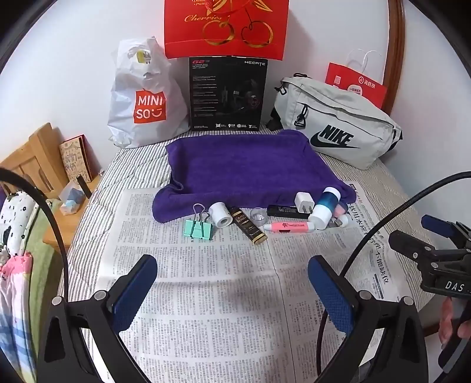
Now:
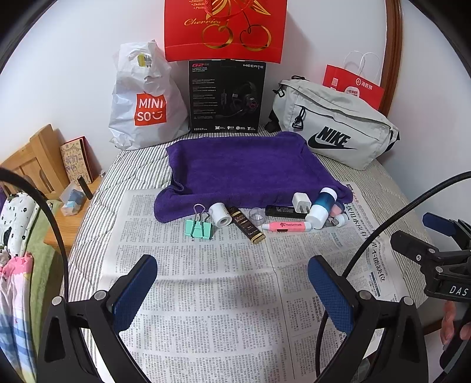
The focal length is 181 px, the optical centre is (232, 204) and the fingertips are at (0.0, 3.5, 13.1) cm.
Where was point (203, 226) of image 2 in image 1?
[203, 226]
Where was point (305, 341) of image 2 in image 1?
[307, 345]
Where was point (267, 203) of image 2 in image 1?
[269, 202]
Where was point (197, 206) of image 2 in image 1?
[197, 206]
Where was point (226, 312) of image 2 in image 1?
[227, 316]
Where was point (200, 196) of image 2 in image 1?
[200, 195]
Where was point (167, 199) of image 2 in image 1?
[165, 199]
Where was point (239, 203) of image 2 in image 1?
[240, 203]
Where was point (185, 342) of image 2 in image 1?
[184, 347]
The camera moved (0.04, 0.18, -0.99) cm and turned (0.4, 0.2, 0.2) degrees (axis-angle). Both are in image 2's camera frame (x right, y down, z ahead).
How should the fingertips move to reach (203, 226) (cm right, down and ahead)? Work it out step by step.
Same point in image 1: (203, 226)
Lens distortion: small
Corrected for the turn = (203, 226) rotated by (-0.4, -0.2, -0.2) degrees = (202, 227)
Disparity in x = 202 - 203 = -1 px, too small to triangulate
Depth ~ 28.2 cm
Right of the camera = (x - centre x) * depth / focal length = (203 - 232) * 28.2 / 181 = -4.5 cm
Down from the camera = (y - centre y) * depth / focal length = (226 - 204) * 28.2 / 181 = 3.4 cm
From the fingertips = (right, down, depth) - fingertips = (-4.5, 3.4, 28.2) - (0.0, 3.5, 13.1) = (-4.5, -0.1, 15.1) cm
Between the fingers? no
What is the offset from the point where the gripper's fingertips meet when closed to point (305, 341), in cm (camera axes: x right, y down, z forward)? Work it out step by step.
Same point in image 1: (307, 345)
Lens distortion: too large to triangulate
Depth ~ 17.3 cm
Right of the camera ~ 9.6 cm
Down from the camera ~ 17.9 cm
From the fingertips = (right, down, depth) - fingertips = (9.6, 17.9, 17.3) - (0.0, 3.5, 13.1) = (9.6, 14.4, 4.2) cm
Between the fingers? no
